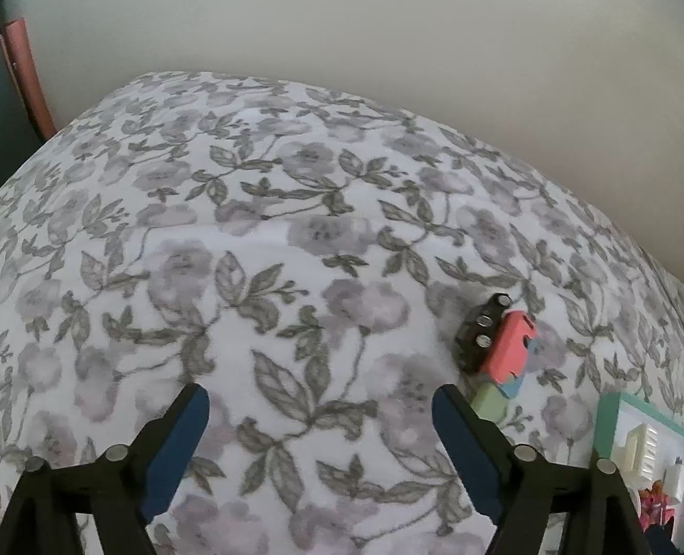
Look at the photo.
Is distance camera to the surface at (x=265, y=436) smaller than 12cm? No
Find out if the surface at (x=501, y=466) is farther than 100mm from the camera No
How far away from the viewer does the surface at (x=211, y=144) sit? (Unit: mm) Approximately 352mm
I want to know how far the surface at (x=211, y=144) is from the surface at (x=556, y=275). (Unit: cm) Approximately 43.1cm
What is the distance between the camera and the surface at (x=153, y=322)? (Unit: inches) Approximately 8.7in
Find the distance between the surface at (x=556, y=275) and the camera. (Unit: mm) Approximately 293mm
